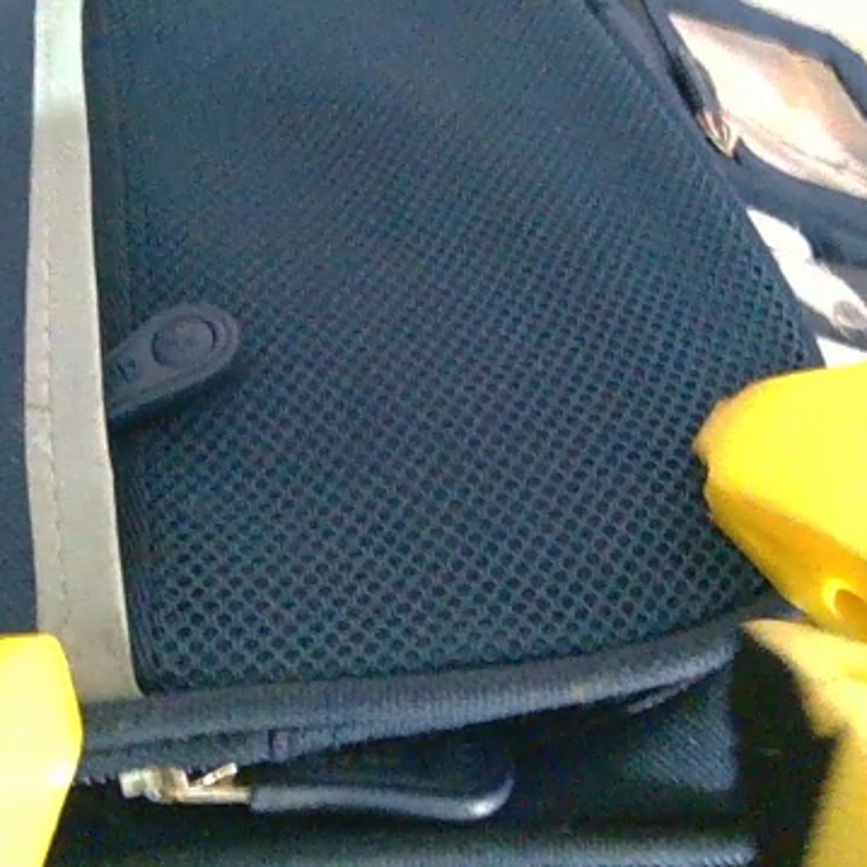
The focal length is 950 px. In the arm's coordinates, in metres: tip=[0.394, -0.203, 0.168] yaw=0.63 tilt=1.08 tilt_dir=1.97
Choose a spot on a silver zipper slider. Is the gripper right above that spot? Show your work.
Silver zipper slider: at (163, 783)
Spot straight below the gripper: (366, 694)
Gap right in the picture ≈ -0.018 m
Gap up in the picture ≈ -0.008 m
Picture right, in the arm's axes = (cos(yaw), sin(yaw)) = (cos(0.63), sin(0.63)) = (0.808, 0.589)
Picture up, in the arm's axes = (-sin(yaw), cos(yaw)) = (-0.589, 0.808)
Move = gap right · picture right + gap up · picture up = -0.018 · (0.808, 0.589) + (-0.008) · (-0.589, 0.808) = (-0.010, -0.017) m
New position = tip + move = (0.394, -0.203) + (-0.010, -0.017) = (0.384, -0.220) m
Distance to move = √((-0.010)² + (-0.017)²) = 0.01972 m
Lined up (within 0.02 m)? 0.01972 < 0.02, so yes
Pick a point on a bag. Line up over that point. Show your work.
Bag: at (216, 237)
Spot straight below the gripper: (366, 694)
Gap right in the picture ≈ -0.019 m
Gap up in the picture ≈ 0.065 m
Picture right, in the arm's axes = (cos(yaw), sin(yaw)) = (cos(0.63), sin(0.63)) = (0.808, 0.589)
Picture up, in the arm's axes = (-sin(yaw), cos(yaw)) = (-0.589, 0.808)
Move = gap right · picture right + gap up · picture up = -0.019 · (0.808, 0.589) + 0.065 · (-0.589, 0.808) = (-0.054, 0.041) m
New position = tip + move = (0.394, -0.203) + (-0.054, 0.041) = (0.340, -0.162) m
Distance to move = √((-0.054)² + 0.041²) = 0.068 m
Already lined up (within 0.02 m)? 0.068 ≥ 0.02, so no
